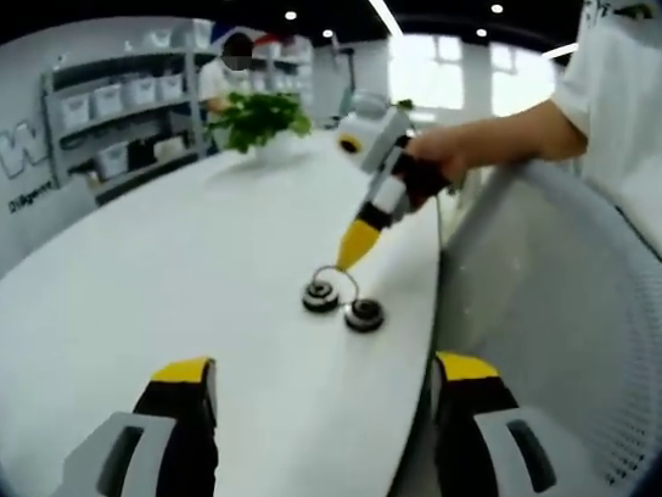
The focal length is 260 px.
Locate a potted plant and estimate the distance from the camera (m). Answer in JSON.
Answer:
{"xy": [258, 122], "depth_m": 0.784}

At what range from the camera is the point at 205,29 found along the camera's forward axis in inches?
69.64

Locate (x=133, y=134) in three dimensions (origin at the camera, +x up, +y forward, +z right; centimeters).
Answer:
(117.1, 190.4, -203.9)

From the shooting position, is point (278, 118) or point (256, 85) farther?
point (256, 85)

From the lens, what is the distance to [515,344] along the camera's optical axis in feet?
0.583

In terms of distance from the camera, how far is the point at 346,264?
23.7 cm

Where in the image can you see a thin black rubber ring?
(334, 280)

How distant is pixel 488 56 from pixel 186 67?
4.833 m

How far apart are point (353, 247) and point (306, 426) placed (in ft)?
0.538

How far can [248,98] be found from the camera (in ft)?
2.650

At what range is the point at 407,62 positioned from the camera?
3.807 m

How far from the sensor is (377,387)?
206 millimetres

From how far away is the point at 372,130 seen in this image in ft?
0.786

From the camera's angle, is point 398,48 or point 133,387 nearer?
point 133,387

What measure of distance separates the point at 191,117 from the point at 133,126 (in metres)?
0.791

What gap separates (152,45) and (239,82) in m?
1.138

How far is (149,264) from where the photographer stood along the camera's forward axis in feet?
1.262

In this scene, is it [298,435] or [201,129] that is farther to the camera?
[201,129]

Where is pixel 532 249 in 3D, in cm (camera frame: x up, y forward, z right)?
(-0.3, 20.5, 20.5)
